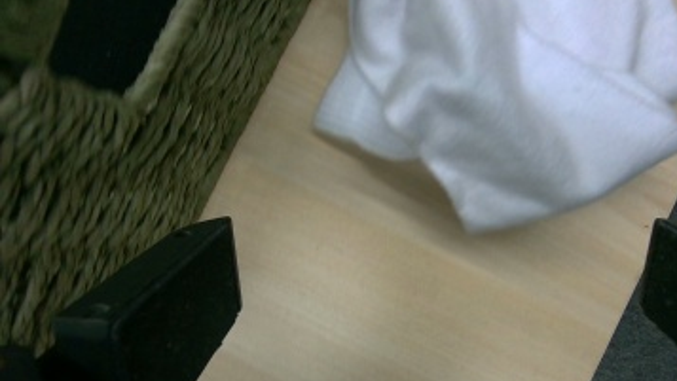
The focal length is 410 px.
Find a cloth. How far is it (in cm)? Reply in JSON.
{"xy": [512, 80], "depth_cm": 13.4}
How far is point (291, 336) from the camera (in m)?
0.182
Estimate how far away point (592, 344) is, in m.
0.179
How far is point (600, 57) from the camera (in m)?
0.156
